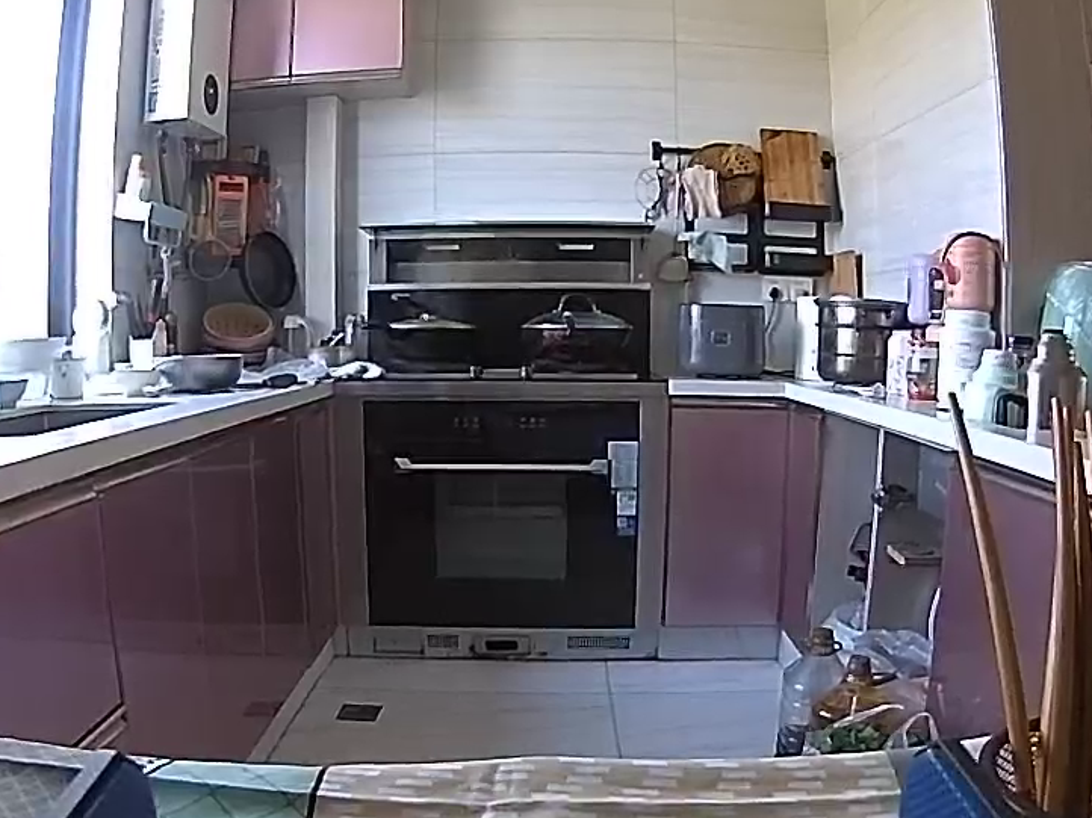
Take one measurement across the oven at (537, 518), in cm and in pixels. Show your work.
Actual span: about 81.9 cm
Endpoints: (358, 516), (662, 520)
Span in the image = sqrt((662 - 358)^2 + (520 - 516)^2) = 304 px
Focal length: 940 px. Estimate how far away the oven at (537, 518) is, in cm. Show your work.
Depth = focal length * actual span / span in the image = 940 * 81.9 / 304 = 253.2 cm
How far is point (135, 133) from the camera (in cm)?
226.4
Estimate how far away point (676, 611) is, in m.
2.547
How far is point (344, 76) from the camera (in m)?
2.605
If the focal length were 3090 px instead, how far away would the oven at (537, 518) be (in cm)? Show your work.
Depth = focal length * actual span / span in the image = 3090 * 81.9 / 304 = 832.5 cm
